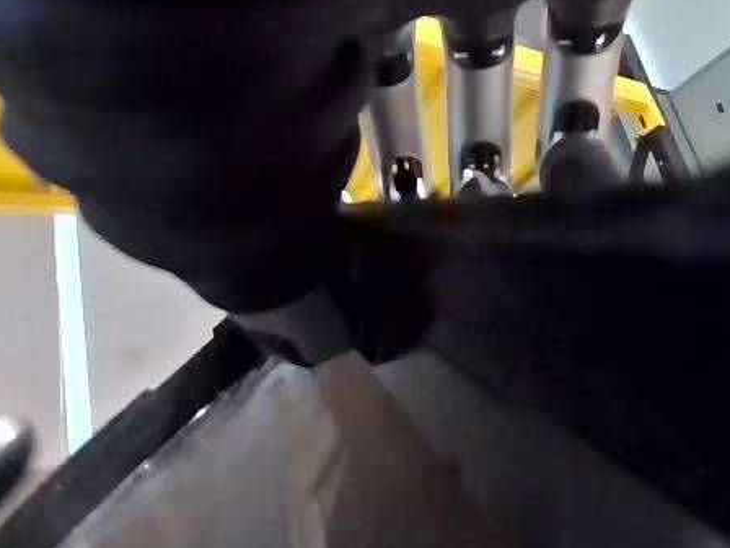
As the crow flies, the surface at 465,338 to the surface at 162,537 is 0.107m.
As the crow flies, the surface at 518,340 to the surface at 225,286 is 0.052m.
As the crow flies, the surface at 545,333 to the surface at 378,28 is 0.050m.
From where the picture was taken, the surface at 162,537 is about 0.133m away.
The distance from the camera to the surface at 391,374 is 0.087m.
The surface at 378,28 has a depth from the camera of 0.077m.
